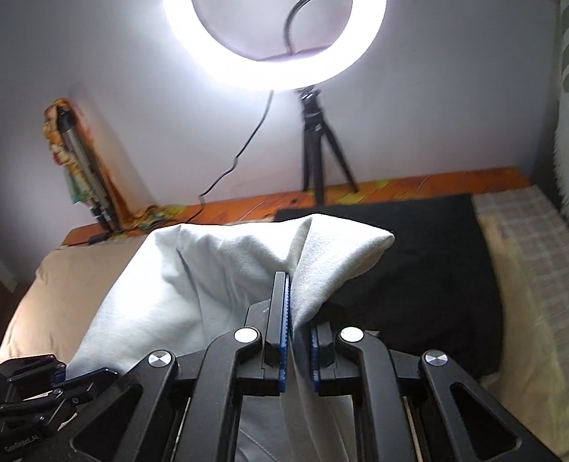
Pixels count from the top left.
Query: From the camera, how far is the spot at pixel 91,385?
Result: 127 mm
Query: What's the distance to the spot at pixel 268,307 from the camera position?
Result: 98 mm
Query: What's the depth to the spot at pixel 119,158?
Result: 516 mm
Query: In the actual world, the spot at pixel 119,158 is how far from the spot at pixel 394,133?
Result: 564 mm
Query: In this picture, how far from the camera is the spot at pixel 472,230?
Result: 272 mm
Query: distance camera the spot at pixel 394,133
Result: 435 mm
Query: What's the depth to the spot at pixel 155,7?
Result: 302 mm
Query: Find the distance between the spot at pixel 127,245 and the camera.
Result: 535 mm
